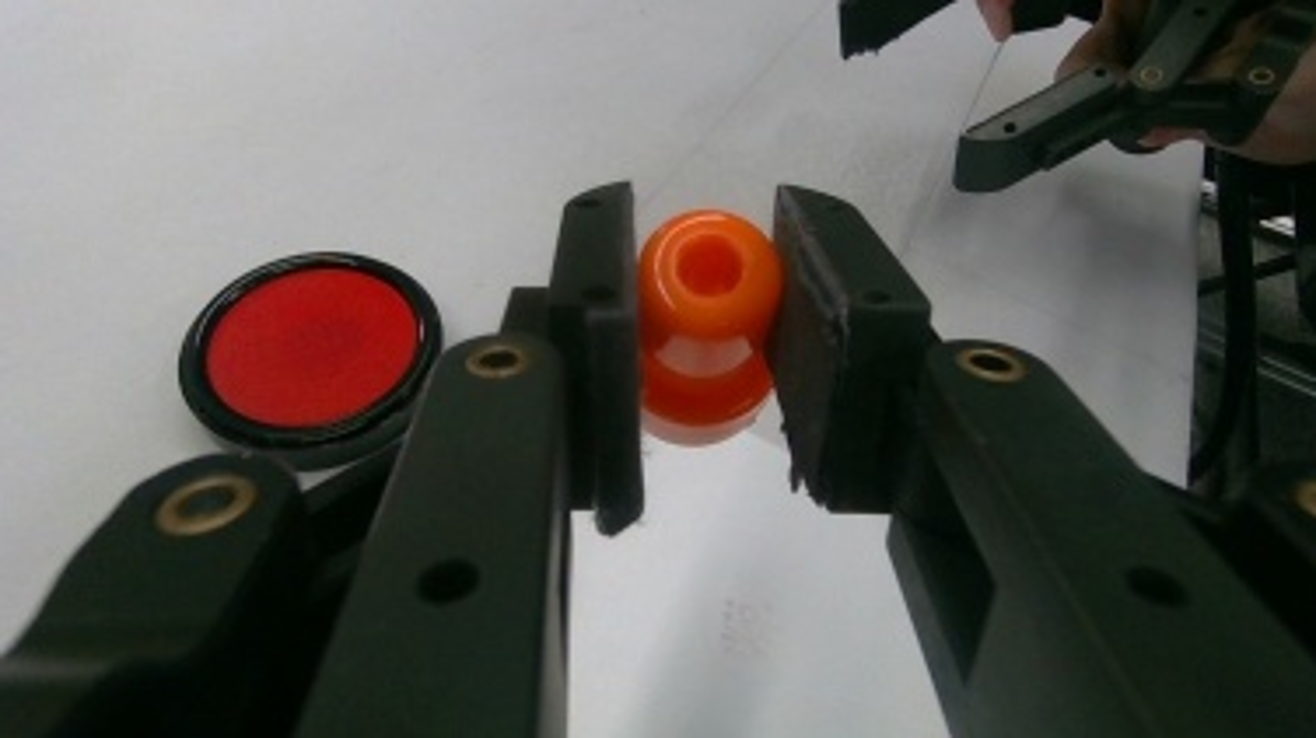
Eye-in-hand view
### If this photo were cut into a left photo and a right photo, which one, right or left, would the red insert mostly fit into?
1: right
2: left
2: left

### If this photo were printed mirror-reversed across a two-page spread, which page would the red insert be on, left or right?
1: left
2: right
2: right

